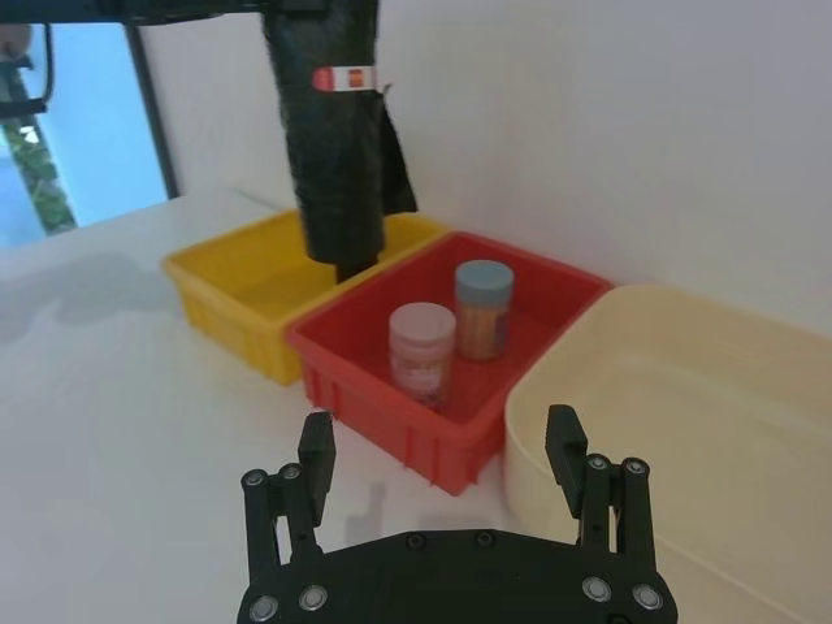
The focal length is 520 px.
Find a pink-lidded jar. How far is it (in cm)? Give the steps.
Location: (423, 328)
Opposite edges: (390, 356), (451, 356)
Span in the image = 451 - 390 = 61 px
Physical span: about 4.6 cm
Depth = focal length * physical span / span in the image = 520 * 4.6 / 61 = 39.2 cm
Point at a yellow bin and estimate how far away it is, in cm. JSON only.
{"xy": [247, 282], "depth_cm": 56.9}
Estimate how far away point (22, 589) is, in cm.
29.8
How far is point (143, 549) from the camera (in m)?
0.320
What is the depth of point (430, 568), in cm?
10.5
